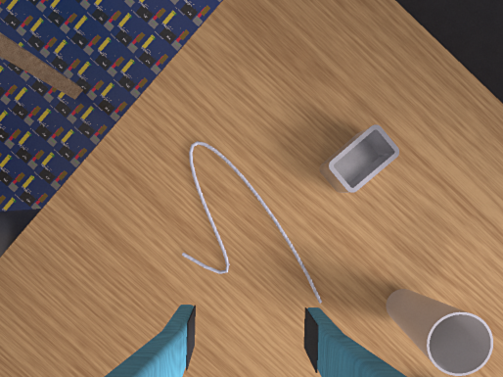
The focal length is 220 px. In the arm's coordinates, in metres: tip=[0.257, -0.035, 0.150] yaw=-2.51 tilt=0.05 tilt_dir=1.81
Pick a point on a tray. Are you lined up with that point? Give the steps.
Tray: pixel (359, 160)
Spot straight below the gripper: (243, 240)
Offset right in the picture ≈ 0.183 m
Offset up in the picture ≈ 0.136 m
Picture right, in the arm's axes = (cos(yaw), sin(yaw)) = (cos(-2.51), sin(-2.51)) = (-0.807, -0.590)
Picture up, in the arm's axes = (-sin(yaw), cos(yaw)) = (0.590, -0.807)
Move = offset right * picture right + offset up * picture up = 0.183 * (-0.807, -0.590) + 0.136 * (0.590, -0.807) = (-0.067, -0.218) m
Goal = tip + move = (0.257, -0.035) + (-0.067, -0.218) = (0.190, -0.253) m
Length of the move = sqrt((-0.067)^2 + (-0.218)^2) = 0.228 m
Lined up (within 0.02 m)? 0.228 >= 0.02, so no
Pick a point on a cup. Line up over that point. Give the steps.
Cup: pixel (449, 339)
Spot straight below the gripper: (243, 240)
Offset right in the picture ≈ 0.295 m
Offset up in the picture ≈ -0.122 m
Picture right, in the arm's axes = (cos(yaw), sin(yaw)) = (cos(-2.51), sin(-2.51)) = (-0.807, -0.590)
Picture up, in the arm's axes = (-sin(yaw), cos(yaw)) = (0.590, -0.807)
Move = offset right * picture right + offset up * picture up = 0.295 * (-0.807, -0.590) + (-0.122) * (0.590, -0.807) = (-0.310, -0.076) m
Goal = tip + move = (0.257, -0.035) + (-0.310, -0.076) = (-0.053, -0.111) m
Length of the move = sqrt((-0.310)^2 + (-0.076)^2) = 0.319 m
Already lined up (within 0.02 m)? 0.319 >= 0.02, so no
